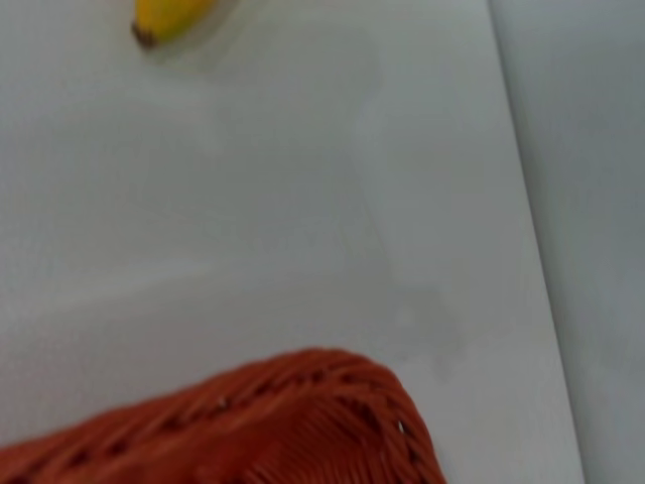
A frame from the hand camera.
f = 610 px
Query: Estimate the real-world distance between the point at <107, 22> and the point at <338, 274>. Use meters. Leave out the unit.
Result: 0.16
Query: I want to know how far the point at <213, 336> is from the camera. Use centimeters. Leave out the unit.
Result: 28
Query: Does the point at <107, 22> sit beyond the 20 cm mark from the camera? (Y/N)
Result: Y
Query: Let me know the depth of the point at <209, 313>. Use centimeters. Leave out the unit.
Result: 28
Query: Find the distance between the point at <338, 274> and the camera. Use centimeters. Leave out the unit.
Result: 32
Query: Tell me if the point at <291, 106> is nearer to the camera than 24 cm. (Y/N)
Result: N
